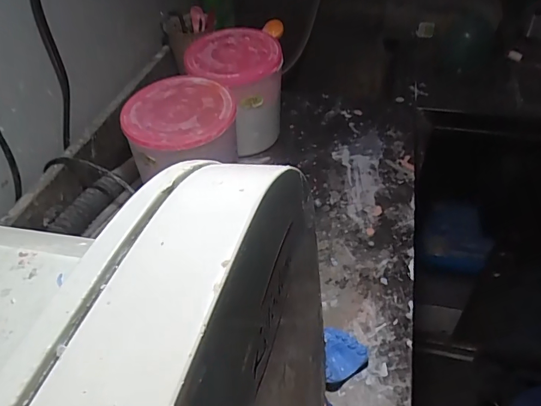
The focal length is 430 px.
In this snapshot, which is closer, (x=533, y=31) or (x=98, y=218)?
(x=98, y=218)

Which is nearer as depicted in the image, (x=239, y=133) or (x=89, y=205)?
(x=89, y=205)

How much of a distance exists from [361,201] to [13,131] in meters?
0.502

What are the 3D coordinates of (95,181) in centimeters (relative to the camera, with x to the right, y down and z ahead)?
(-26.9, -3.2, 66.2)

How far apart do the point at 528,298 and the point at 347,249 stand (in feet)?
2.812

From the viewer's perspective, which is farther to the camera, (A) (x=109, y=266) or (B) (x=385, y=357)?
(B) (x=385, y=357)

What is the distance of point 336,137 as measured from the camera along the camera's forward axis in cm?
80.0

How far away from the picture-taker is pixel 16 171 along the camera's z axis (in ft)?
1.863

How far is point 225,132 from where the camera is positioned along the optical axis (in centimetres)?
57.9

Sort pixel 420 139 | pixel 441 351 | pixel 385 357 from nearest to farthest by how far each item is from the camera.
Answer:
1. pixel 385 357
2. pixel 420 139
3. pixel 441 351

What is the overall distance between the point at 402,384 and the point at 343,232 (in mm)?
230

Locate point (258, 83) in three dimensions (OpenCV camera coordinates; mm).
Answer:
(-19, -187, 675)

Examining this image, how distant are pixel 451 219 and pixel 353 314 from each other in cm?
98.0

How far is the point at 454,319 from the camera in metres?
1.432

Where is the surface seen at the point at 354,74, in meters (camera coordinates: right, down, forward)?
(0.265, -0.407, 1.370)

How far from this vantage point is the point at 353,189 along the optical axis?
2.303 feet

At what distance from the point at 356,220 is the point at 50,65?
48.7 centimetres

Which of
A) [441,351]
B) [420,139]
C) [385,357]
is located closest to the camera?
[385,357]

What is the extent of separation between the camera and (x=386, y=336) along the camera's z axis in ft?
1.685

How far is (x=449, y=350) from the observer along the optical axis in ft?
4.481

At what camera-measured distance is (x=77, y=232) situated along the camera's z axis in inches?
24.17

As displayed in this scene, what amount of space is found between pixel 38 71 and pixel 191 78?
20.6 centimetres

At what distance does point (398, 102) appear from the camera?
0.868 meters
